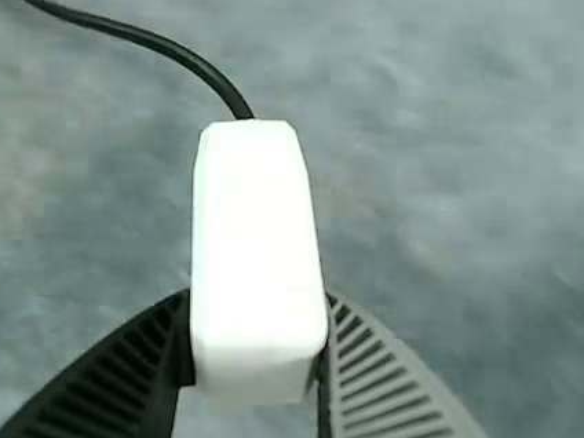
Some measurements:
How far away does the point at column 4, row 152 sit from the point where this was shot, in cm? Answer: 17.0
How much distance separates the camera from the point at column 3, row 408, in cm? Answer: 19.2
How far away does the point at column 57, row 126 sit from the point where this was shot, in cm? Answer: 16.8
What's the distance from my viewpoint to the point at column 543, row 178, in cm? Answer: 16.4
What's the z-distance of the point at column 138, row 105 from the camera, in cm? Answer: 16.5
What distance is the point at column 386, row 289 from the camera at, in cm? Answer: 17.4
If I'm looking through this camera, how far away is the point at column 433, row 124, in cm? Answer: 16.2
